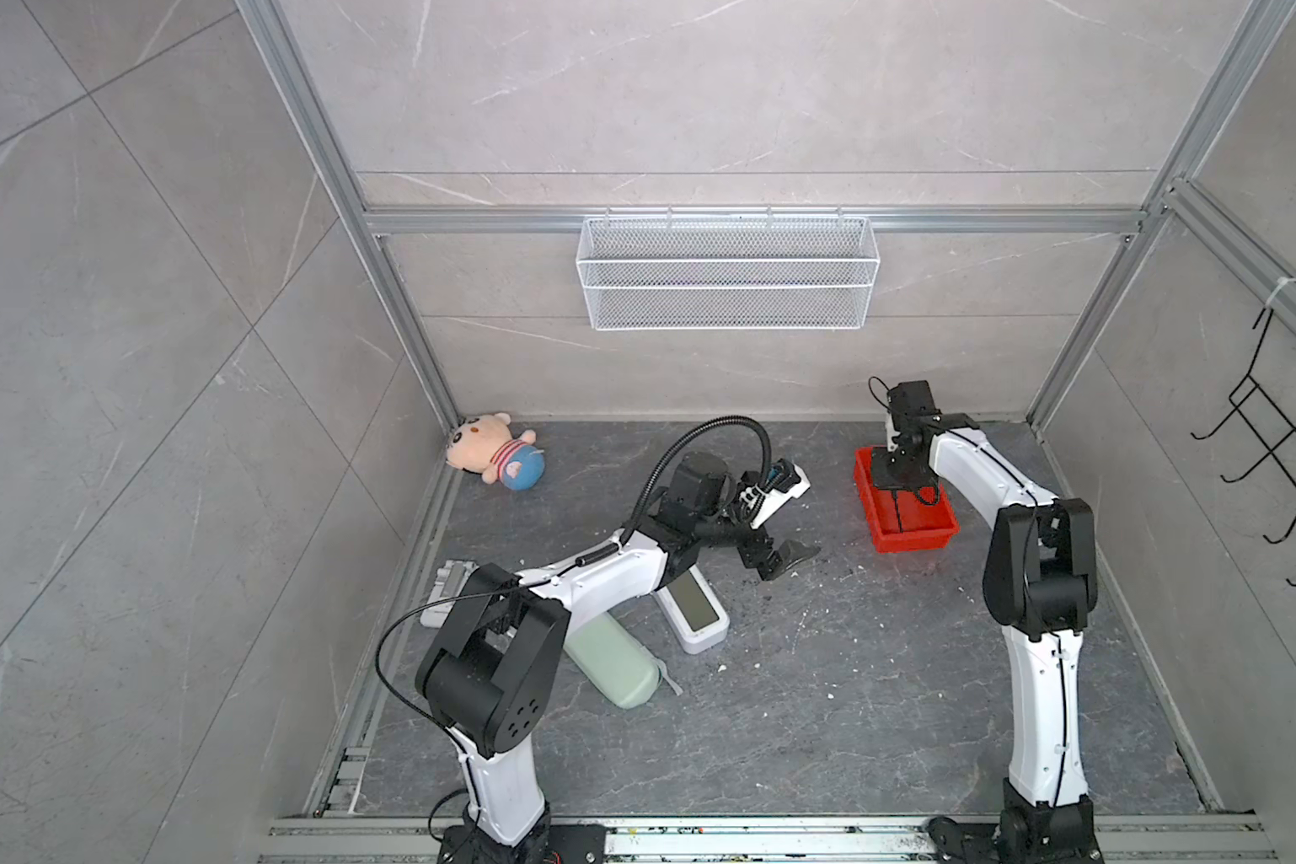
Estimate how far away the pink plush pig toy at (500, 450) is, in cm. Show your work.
Edge pixels: (454, 427), (545, 473)
Physical size: about 18.4 cm
Size in pixels = sqrt((545 - 454)^2 + (473 - 427)^2) = 102 px
Focal length: about 610 px
Distance = focal length * physical size / size in pixels = 610 * 18.4 / 102 = 110.0 cm
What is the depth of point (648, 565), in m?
0.644
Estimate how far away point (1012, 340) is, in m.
1.144
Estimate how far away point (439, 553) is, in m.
1.042
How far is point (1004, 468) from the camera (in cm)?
69.8
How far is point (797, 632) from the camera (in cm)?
94.4
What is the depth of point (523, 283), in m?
1.033
